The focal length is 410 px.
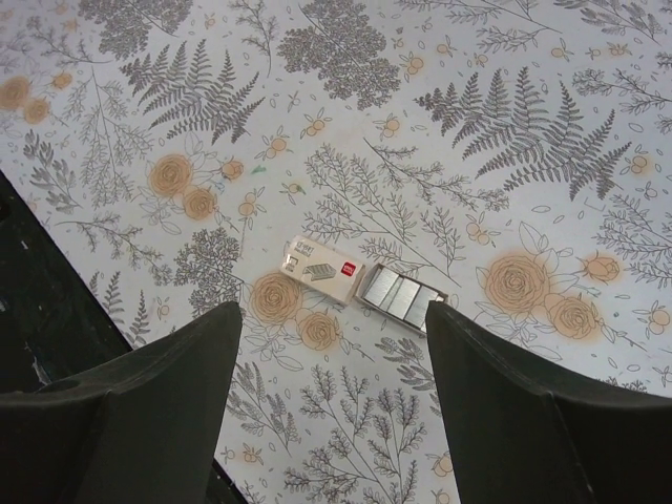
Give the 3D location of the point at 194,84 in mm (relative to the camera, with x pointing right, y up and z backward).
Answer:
(-129, 157, -374)

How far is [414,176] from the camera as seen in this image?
31.4 cm

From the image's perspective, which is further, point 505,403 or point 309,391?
point 309,391

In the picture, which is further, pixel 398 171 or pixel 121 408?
pixel 398 171

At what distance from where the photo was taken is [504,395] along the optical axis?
0.081 metres

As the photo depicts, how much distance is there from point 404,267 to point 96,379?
24.1 centimetres

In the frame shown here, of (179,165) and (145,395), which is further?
(179,165)

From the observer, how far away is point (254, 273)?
0.317m

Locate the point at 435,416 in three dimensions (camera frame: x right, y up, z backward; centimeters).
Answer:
(6.5, -10.5, -26.9)

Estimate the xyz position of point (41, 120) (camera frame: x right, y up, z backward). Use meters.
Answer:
(-0.287, 0.133, -0.396)

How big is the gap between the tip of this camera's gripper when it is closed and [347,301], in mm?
141

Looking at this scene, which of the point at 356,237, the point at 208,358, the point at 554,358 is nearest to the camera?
the point at 208,358

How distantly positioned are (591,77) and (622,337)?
0.636 ft

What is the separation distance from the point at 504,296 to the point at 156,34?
1.301 feet

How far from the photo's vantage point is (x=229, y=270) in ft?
1.054

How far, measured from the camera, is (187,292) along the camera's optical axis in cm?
32.3

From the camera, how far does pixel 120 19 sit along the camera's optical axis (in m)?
0.412

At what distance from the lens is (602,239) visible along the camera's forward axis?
0.278m

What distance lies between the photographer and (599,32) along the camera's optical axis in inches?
12.48

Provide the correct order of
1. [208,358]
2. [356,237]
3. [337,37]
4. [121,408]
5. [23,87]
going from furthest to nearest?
[23,87] > [337,37] > [356,237] > [208,358] > [121,408]

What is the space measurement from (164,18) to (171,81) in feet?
0.253

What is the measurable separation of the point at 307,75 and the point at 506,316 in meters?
0.254

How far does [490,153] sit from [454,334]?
232mm

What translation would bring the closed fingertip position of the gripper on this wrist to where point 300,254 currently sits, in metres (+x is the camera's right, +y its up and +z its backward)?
(-0.024, 0.021, -0.145)

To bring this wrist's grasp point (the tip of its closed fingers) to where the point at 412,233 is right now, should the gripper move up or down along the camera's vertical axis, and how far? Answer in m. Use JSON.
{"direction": "up", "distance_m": 0.036}

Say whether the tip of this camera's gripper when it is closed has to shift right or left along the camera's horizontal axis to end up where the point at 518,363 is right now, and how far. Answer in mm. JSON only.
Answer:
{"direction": "right", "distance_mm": 40}

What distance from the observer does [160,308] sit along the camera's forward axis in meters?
0.324
